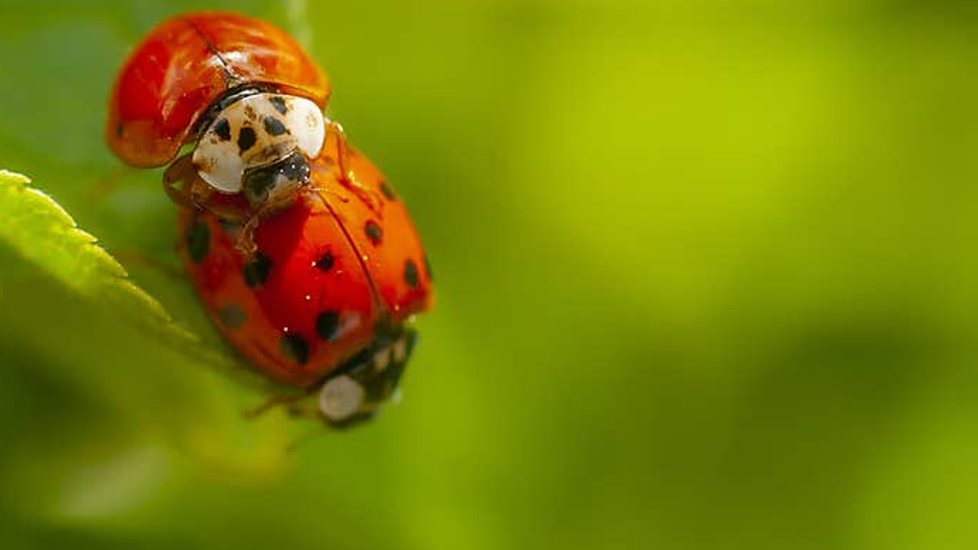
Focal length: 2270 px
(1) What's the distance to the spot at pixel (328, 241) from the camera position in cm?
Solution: 6
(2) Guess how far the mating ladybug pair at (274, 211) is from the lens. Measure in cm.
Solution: 6
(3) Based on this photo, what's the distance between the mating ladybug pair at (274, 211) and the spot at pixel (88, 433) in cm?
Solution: 1
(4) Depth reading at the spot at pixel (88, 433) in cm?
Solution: 6
